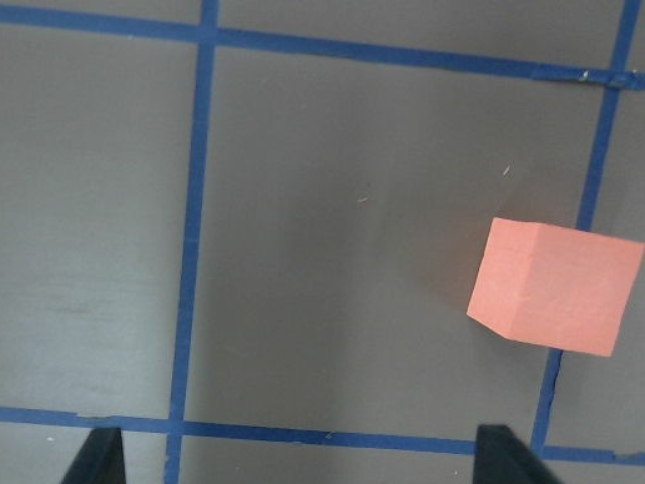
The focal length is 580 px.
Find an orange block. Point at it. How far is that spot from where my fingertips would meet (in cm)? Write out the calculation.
Where the fingertips would meet: pixel (297, 439), depth ~ 15.9 cm
Orange block: pixel (554, 286), depth ~ 30.9 cm
Ahead = object depth - fingertip depth = 30.9 - 15.9 = 15.0 cm
Right of the fingertips ~ 14.7 cm
Down from the fingertips ~ -4.5 cm
Total distance = sqrt(ahead**2 + right**2 + down**2) = sqrt(15.0**2 + 14.7**2 + (-4.5)**2) = 21.5 cm
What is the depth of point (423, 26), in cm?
33.7
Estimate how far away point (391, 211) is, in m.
0.36
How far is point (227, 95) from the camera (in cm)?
34.2
